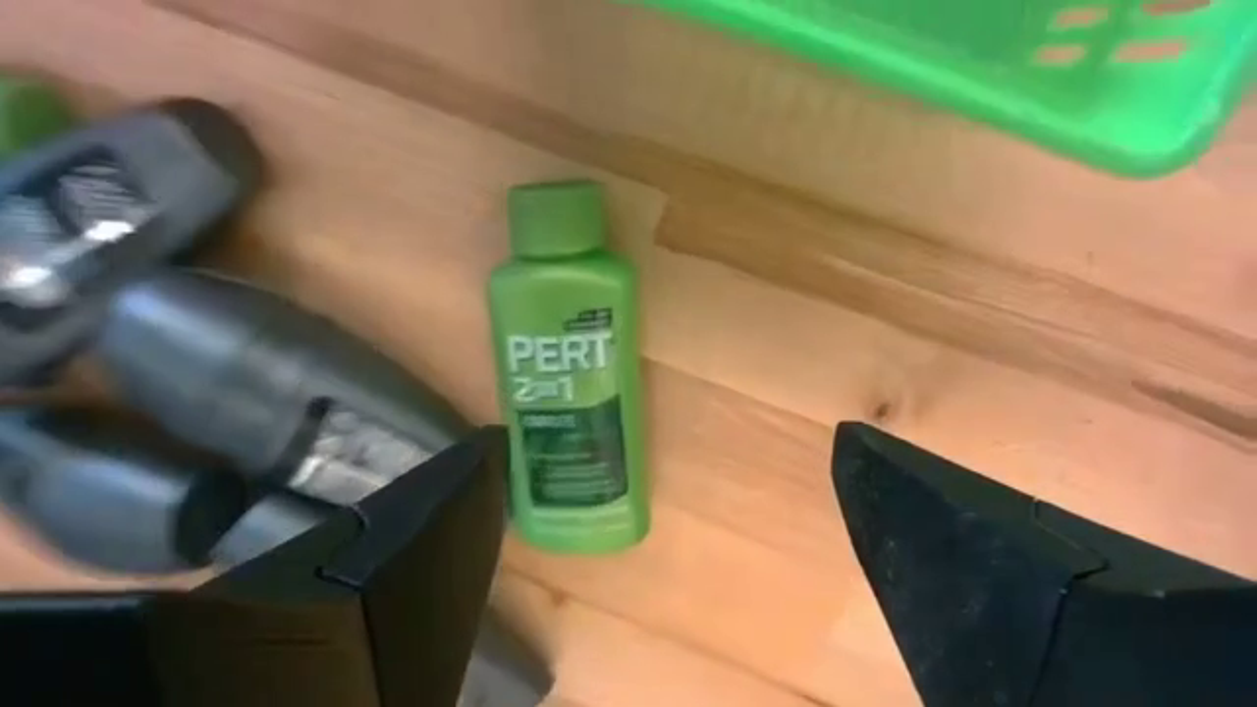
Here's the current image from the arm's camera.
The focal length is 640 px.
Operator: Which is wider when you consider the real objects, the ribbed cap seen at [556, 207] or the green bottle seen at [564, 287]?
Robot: The green bottle
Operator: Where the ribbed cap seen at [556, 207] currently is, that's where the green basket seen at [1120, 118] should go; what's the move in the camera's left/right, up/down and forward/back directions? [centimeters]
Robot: Left by 8.8 cm; down by 0.1 cm; forward by 5.3 cm
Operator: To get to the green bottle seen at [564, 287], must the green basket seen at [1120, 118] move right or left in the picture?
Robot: Left
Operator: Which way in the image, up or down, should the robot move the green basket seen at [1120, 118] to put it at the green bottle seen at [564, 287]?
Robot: Down
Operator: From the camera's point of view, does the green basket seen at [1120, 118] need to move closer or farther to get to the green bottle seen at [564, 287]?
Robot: Farther
